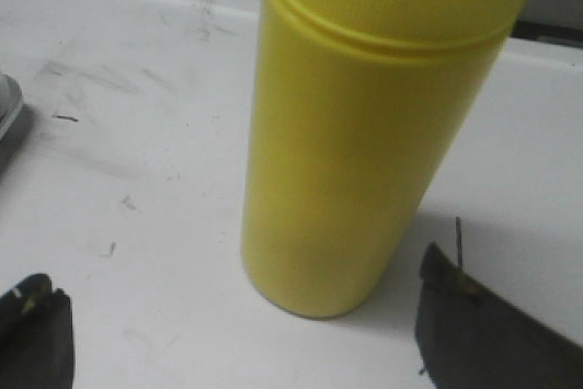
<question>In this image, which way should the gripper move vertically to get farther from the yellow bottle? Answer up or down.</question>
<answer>down</answer>
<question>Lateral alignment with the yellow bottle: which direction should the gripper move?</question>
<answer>right</answer>
